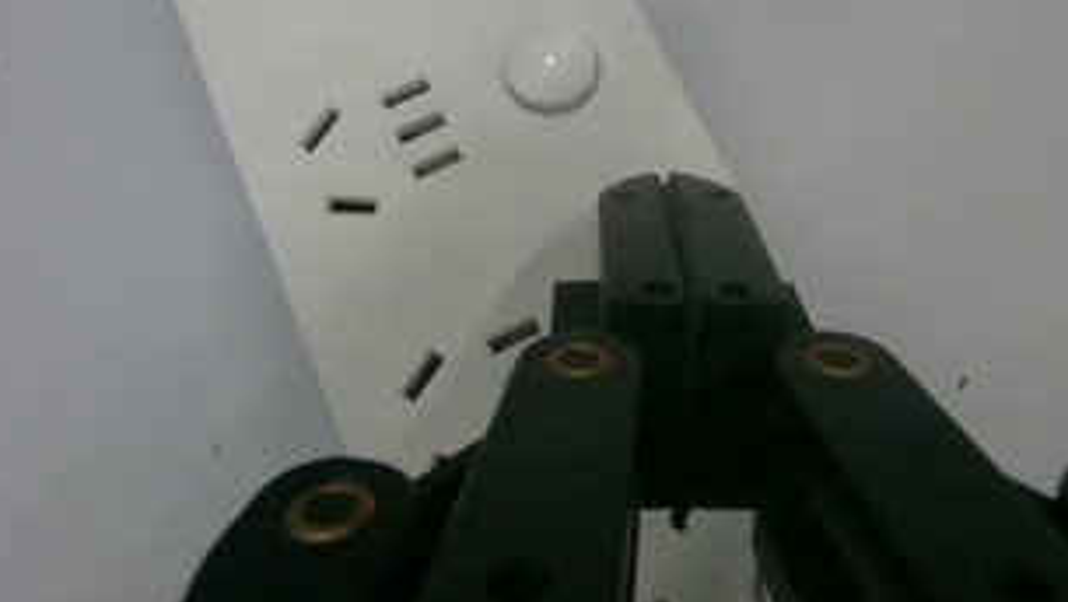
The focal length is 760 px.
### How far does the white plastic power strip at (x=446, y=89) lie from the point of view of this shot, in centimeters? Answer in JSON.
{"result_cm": 11.9}

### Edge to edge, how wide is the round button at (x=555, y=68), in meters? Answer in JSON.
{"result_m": 0.014}

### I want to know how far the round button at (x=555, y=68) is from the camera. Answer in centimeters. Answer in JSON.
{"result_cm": 11.7}

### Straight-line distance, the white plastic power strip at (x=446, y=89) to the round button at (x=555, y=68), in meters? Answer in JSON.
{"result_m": 0.018}

